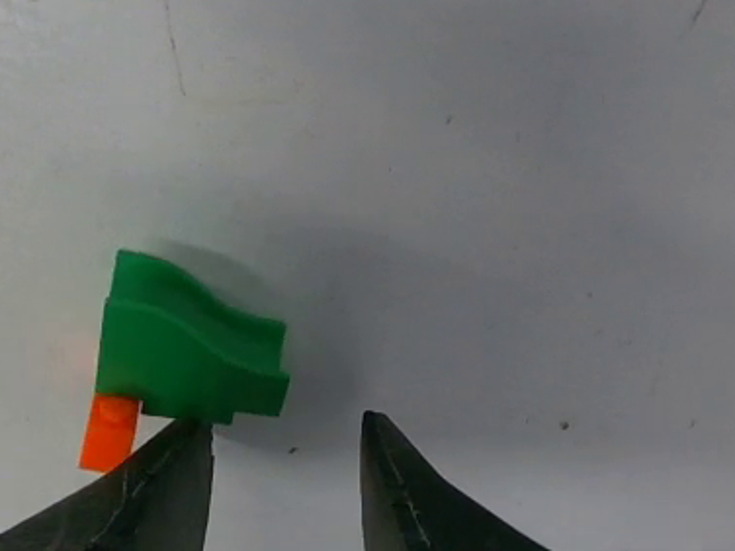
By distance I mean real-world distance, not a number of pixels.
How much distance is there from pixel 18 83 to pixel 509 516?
139mm

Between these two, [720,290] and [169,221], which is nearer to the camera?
[169,221]

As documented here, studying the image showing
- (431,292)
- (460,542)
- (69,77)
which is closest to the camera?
(460,542)

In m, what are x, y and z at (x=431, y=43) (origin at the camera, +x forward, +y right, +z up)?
(0.117, 0.009, 0.034)

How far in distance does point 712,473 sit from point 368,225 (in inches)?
4.34

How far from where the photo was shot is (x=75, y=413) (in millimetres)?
144

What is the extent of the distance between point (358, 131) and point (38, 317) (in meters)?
0.064

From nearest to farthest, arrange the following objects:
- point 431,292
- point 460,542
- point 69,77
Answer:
point 460,542, point 69,77, point 431,292

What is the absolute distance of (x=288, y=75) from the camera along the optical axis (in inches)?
4.56

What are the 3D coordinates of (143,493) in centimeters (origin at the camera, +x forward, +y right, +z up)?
(9.7, -2.9, -2.9)

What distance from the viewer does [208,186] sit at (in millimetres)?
123

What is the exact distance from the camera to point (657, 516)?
18.9 cm

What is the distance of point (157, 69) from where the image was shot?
0.368 feet

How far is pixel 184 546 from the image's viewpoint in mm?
120

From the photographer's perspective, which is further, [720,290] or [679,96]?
[720,290]

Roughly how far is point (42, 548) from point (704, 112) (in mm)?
118

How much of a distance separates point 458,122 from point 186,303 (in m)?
0.053

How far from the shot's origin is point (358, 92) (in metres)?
0.119

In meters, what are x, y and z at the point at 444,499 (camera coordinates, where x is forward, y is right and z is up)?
(0.098, 0.010, -0.029)

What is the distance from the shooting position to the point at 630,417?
0.168 meters

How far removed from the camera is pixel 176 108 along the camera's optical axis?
0.116m

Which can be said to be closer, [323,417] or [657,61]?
[657,61]
